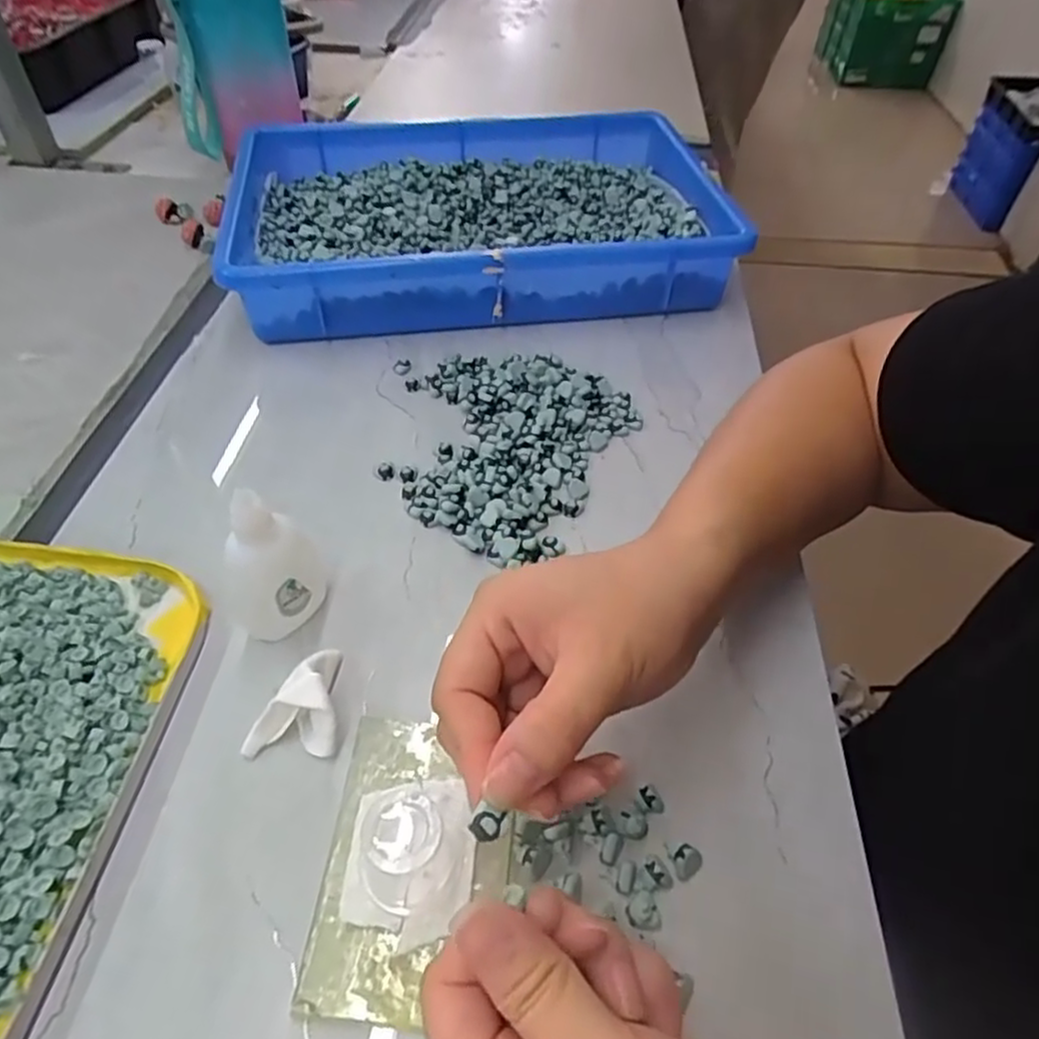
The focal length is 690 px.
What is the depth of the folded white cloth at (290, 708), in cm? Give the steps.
Edge pixels: (320, 650), (320, 758)
True span ~ 4.7 cm
Span in the image = 758 - 650 = 108 px
Depth = focal length * true span / span in the image = 690 * 4.7 / 108 = 30.0 cm
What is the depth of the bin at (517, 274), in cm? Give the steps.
Edge pixels: (212, 267), (753, 226)
True span ~ 43.1 cm
Span in the image = sqrt((753 - 212)**2 + (267 - 226)**2) = 543 px
Depth = focal length * true span / span in the image = 690 * 43.1 / 543 = 54.8 cm
